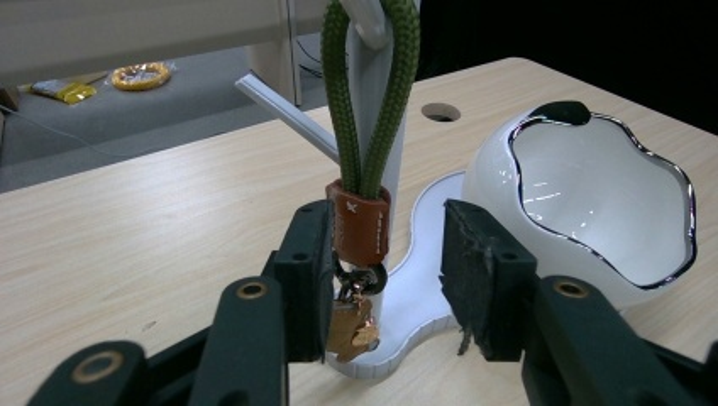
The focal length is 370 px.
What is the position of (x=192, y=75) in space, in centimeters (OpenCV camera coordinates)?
(-86.6, -66.8, 191.4)

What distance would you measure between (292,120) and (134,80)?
2011 mm

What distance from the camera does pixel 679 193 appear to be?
0.225 metres

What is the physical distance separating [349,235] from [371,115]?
0.132ft

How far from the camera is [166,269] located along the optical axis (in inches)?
10.61

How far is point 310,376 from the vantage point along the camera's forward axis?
0.217 metres

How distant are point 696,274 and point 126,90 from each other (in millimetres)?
2099

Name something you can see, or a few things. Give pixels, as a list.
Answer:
- brown leather band (359, 224)

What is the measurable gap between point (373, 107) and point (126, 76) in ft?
6.862

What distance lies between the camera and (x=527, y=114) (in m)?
0.216

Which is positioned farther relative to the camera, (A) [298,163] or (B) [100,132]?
(B) [100,132]

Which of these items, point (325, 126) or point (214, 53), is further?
point (214, 53)

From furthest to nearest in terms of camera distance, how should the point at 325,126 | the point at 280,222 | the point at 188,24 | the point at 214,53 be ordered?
1. the point at 214,53
2. the point at 188,24
3. the point at 325,126
4. the point at 280,222

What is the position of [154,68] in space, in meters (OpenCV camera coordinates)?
(-1.034, -0.685, 1.859)

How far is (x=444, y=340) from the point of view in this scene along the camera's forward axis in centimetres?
23.7

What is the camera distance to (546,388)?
6.6 cm

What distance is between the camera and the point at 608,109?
1.566ft

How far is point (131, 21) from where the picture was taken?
1168mm
